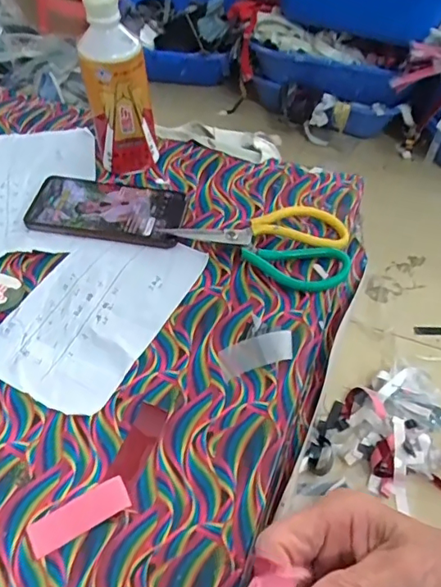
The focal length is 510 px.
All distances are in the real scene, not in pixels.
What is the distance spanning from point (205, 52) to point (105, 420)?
1693 mm

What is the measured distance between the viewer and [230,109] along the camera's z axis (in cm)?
188.5

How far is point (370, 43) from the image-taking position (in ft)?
5.454

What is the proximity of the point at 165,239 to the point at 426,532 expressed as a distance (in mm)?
364

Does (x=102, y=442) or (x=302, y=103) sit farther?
(x=302, y=103)

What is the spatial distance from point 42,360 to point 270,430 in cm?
20.5

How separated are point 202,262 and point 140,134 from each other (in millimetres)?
165

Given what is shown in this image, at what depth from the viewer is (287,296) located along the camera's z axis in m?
0.498

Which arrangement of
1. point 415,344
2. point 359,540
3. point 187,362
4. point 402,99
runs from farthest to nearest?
point 402,99 > point 415,344 > point 187,362 > point 359,540

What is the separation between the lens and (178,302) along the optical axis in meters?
0.500

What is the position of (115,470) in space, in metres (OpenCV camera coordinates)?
(-0.080, 0.135, 0.398)

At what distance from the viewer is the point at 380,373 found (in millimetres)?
1186

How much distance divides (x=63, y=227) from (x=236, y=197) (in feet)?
0.632

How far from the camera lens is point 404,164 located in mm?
1661

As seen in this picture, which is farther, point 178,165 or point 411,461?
point 411,461

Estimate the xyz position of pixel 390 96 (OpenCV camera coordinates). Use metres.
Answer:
(0.537, -0.622, 1.583)

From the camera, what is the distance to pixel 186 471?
0.394 meters

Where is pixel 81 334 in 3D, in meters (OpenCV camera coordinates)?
(-0.125, 0.036, 0.468)

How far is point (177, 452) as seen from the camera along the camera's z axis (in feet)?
1.314

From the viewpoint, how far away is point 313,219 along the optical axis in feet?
1.824

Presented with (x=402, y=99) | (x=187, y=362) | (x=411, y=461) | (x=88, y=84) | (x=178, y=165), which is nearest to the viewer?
(x=187, y=362)

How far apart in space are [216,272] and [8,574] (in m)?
0.299

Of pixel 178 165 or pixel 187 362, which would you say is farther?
pixel 178 165
